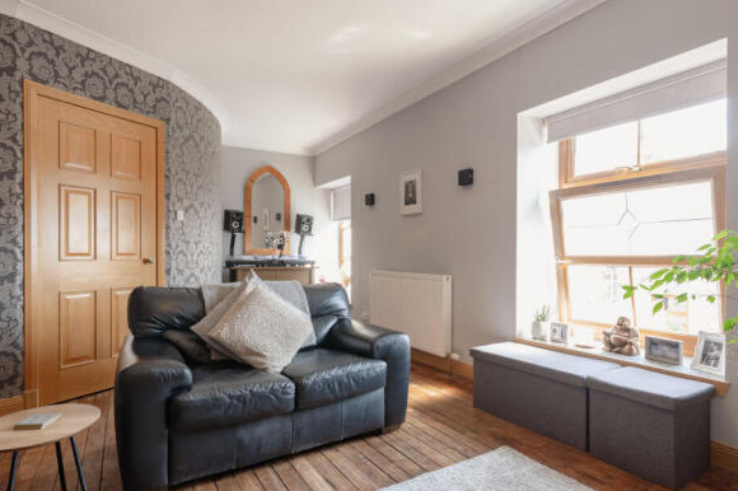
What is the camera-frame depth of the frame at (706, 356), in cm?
193.7
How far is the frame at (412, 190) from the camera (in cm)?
366.5
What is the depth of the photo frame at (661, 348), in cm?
211.6
